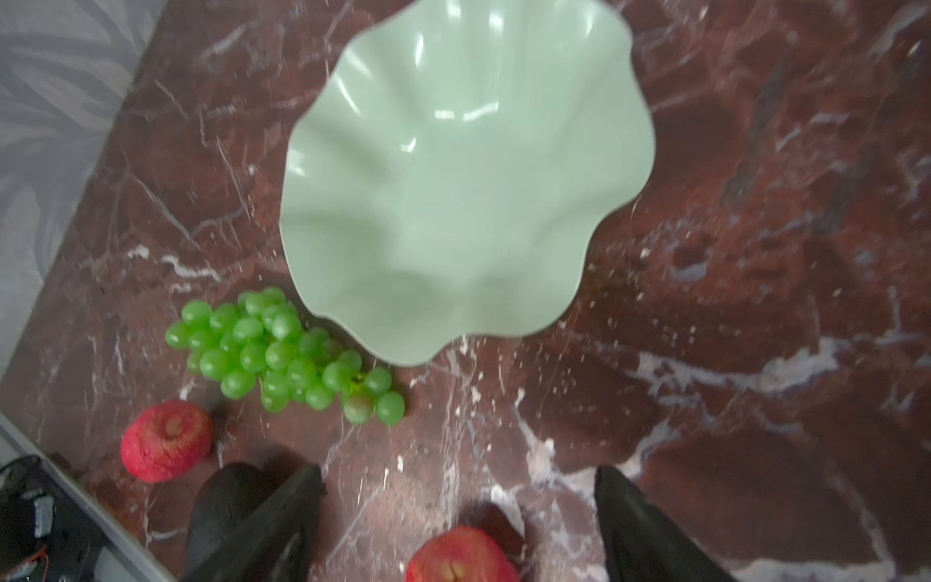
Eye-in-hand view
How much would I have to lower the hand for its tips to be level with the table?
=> 114 millimetres
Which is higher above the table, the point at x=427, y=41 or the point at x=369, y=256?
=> The point at x=427, y=41
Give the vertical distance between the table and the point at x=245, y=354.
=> 52 millimetres
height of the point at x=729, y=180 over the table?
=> 0 millimetres
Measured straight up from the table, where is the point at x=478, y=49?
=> 41 millimetres
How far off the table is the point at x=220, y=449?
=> 0 millimetres
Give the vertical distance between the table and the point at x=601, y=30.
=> 60 millimetres
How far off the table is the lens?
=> 211 millimetres
